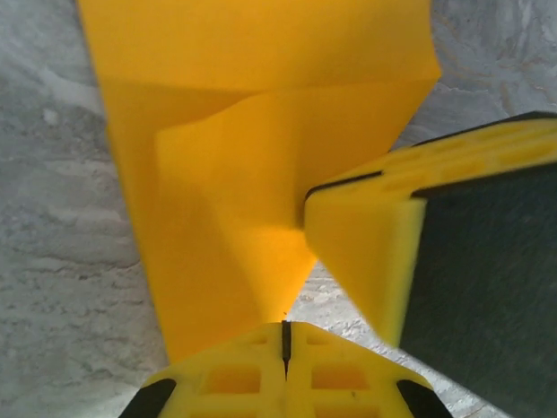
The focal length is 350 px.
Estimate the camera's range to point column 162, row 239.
8.4 centimetres
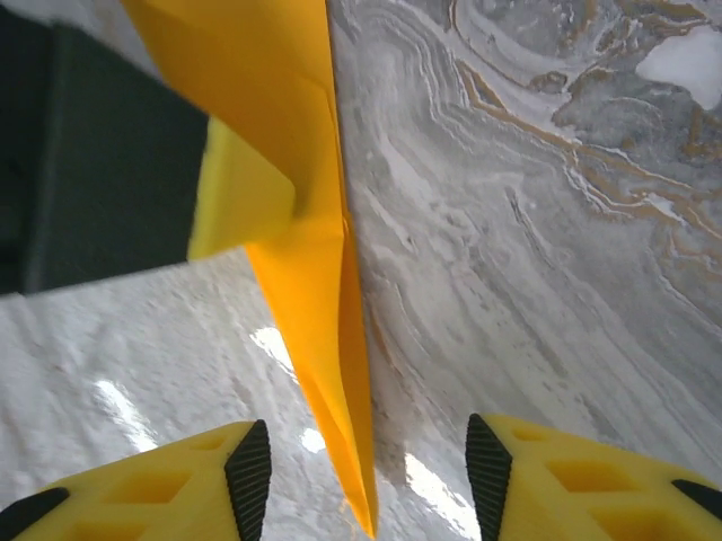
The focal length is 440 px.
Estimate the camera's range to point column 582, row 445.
7.3 centimetres
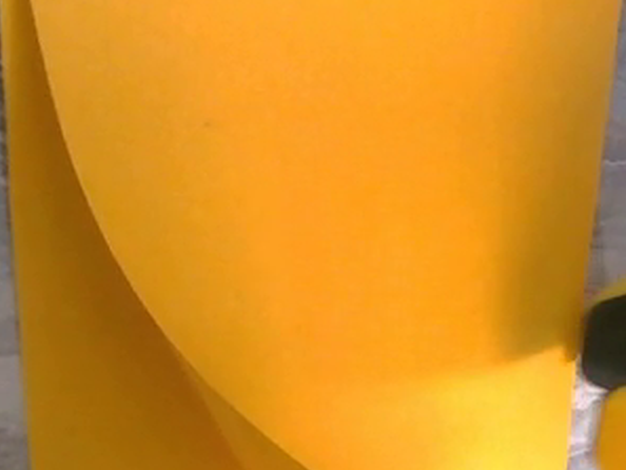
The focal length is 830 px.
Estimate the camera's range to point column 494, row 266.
12.7 centimetres
